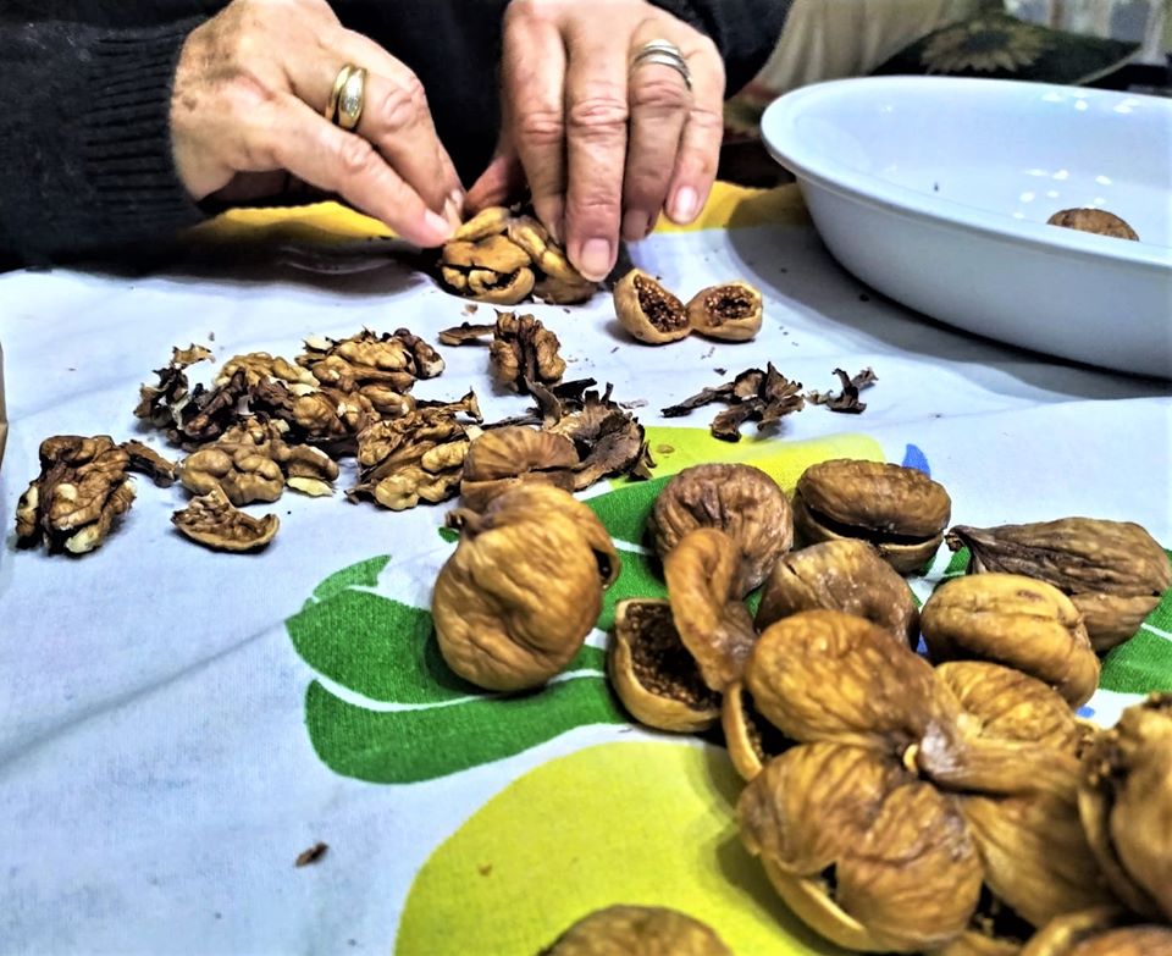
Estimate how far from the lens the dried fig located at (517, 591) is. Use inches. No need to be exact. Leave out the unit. 13
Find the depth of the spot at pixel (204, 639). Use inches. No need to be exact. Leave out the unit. 14
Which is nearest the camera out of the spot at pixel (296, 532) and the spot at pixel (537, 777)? spot at pixel (537, 777)
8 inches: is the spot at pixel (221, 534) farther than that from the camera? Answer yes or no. yes
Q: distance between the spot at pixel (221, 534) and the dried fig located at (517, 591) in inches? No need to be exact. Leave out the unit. 4
